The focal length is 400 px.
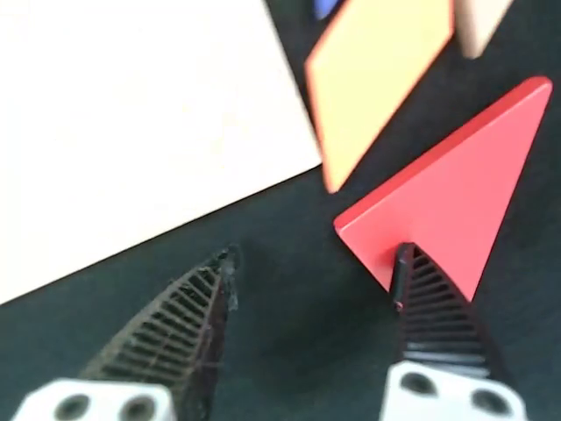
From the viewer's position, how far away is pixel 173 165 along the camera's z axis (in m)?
0.112

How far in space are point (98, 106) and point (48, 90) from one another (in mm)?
12

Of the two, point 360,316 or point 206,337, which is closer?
point 206,337

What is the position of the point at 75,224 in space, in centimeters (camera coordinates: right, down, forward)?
(-5.8, 0.6, 11.7)

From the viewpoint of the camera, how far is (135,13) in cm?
9.7

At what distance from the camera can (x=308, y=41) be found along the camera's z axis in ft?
0.340

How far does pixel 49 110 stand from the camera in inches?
4.09

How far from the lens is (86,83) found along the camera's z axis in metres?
0.102

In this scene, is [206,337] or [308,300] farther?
[308,300]

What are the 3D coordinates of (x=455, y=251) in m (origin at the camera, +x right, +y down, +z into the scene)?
(0.058, 0.015, 0.130)

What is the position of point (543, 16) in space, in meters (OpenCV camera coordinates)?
(0.072, -0.050, 0.106)

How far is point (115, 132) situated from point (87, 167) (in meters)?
0.013

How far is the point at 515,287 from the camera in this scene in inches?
5.54

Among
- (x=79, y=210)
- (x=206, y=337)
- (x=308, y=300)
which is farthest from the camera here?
(x=308, y=300)

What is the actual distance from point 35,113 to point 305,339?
4.32 inches

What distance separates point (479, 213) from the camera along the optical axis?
125mm

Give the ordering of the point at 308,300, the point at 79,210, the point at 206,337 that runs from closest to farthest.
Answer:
the point at 206,337
the point at 79,210
the point at 308,300

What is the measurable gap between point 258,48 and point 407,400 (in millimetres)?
84

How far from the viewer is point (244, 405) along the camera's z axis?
154mm

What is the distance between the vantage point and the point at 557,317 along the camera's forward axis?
14.8cm

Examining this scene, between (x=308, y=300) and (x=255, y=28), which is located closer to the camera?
(x=255, y=28)

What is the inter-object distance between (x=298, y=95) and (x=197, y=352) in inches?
2.72

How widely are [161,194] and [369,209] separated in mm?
61
